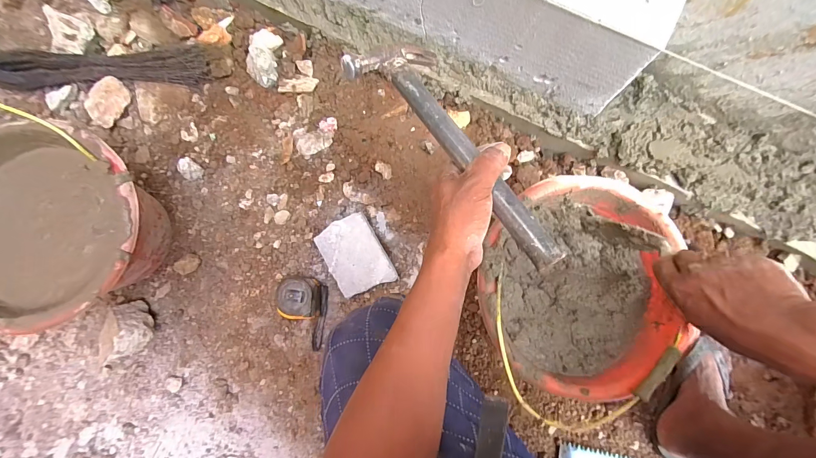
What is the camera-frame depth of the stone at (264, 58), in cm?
74.3
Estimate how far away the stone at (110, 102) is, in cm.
67.2
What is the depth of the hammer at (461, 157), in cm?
34.3
